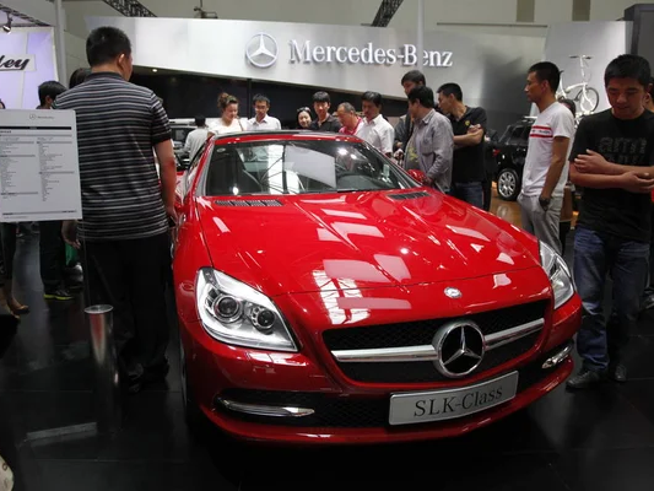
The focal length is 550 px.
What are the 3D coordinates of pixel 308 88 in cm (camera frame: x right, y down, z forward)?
(-38, -325, 1134)

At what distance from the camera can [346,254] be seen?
1946mm

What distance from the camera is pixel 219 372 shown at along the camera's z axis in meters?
1.69

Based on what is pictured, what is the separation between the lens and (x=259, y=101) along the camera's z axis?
5950mm

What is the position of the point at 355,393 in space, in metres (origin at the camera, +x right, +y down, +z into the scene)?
(0.09, 0.45, 1.65)

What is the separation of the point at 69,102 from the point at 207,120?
30.2 ft

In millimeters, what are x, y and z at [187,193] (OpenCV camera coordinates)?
(-717, -267, 2805)

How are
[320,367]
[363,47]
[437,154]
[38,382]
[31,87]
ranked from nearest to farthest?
[320,367], [38,382], [437,154], [31,87], [363,47]

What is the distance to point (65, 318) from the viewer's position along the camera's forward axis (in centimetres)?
371

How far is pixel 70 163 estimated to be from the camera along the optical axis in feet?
7.46

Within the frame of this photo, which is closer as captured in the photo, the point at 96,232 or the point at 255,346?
the point at 255,346

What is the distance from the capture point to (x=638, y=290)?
244 cm

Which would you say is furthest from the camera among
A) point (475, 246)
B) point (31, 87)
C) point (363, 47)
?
point (363, 47)

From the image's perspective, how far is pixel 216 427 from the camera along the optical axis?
2.03 m

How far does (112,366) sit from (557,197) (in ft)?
8.47

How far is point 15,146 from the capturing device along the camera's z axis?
2210 millimetres

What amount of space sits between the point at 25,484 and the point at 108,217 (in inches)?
55.7

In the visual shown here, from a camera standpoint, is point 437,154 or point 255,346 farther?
point 437,154

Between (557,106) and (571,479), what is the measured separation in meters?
2.05

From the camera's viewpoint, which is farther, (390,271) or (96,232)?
(96,232)

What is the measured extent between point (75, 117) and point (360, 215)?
1248 millimetres

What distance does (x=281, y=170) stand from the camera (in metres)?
2.87

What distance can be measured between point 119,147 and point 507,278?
5.45ft
